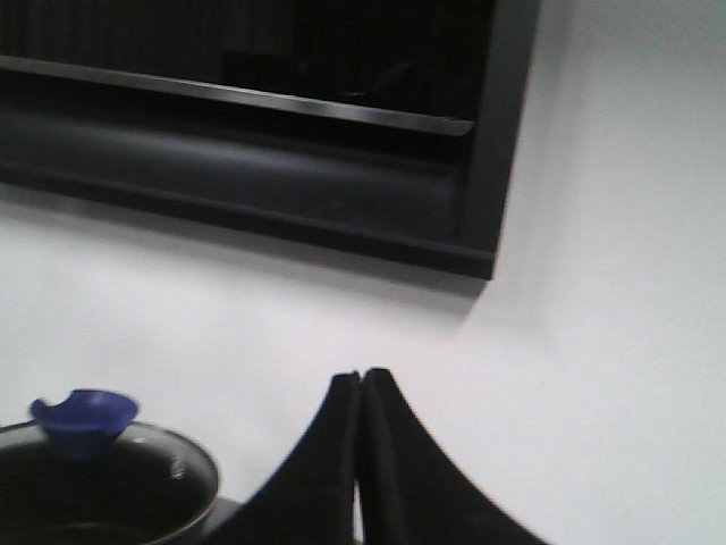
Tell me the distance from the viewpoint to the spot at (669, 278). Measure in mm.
Approx. 528 mm.
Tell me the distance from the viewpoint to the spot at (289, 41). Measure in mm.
Approx. 529 mm.
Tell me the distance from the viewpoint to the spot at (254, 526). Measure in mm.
Approx. 64 mm.
